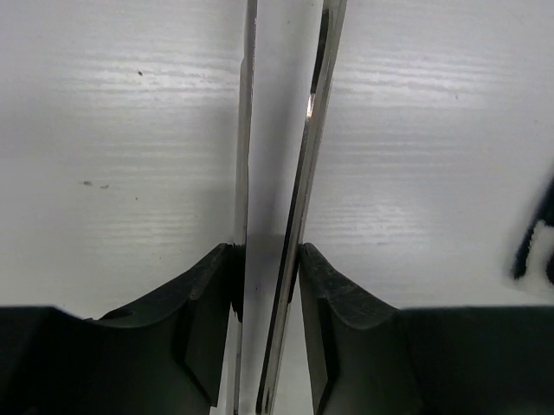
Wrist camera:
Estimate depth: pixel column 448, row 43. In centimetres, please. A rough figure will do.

14cm

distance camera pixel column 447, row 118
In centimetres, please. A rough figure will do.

15cm

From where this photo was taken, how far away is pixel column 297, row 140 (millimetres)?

144mm

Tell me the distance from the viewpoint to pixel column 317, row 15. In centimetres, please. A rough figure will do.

13cm

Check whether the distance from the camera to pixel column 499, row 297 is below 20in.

yes

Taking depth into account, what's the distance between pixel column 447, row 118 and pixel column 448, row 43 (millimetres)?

30mm

